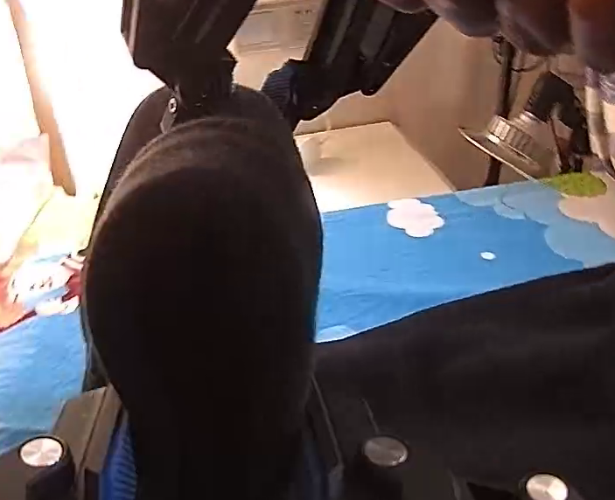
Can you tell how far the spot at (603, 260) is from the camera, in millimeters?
463mm.
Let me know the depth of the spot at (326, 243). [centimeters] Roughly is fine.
55cm.
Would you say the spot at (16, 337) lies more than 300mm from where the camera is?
Yes.
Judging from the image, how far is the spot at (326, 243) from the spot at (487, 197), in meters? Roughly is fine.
0.20m.
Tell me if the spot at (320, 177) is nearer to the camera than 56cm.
No.
